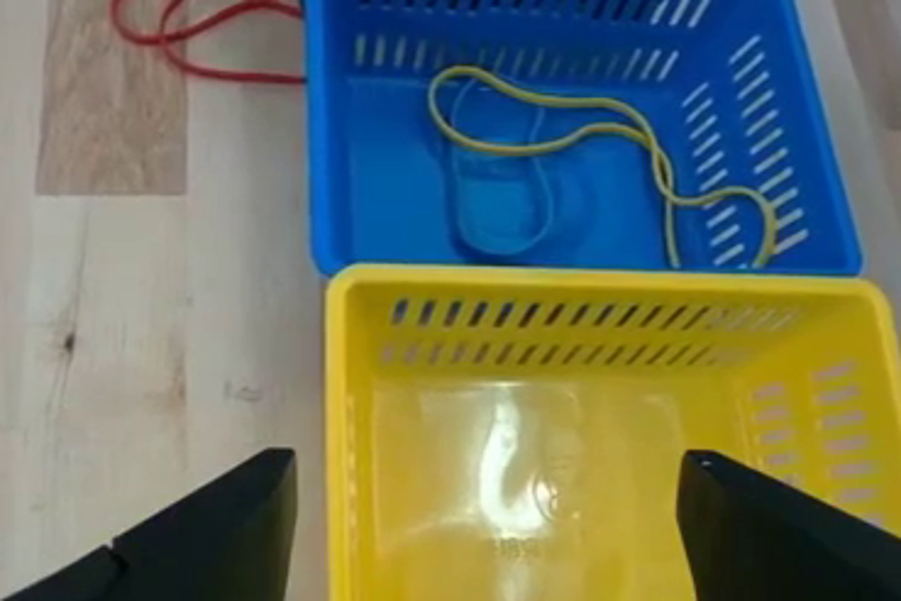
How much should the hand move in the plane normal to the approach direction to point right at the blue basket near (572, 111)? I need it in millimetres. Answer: right by 47, then up by 34
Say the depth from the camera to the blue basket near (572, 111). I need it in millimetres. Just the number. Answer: 287
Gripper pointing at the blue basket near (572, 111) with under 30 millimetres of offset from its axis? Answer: No
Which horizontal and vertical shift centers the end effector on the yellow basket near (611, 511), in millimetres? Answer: right by 50, then down by 77
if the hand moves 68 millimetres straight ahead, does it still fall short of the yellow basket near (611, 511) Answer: Yes
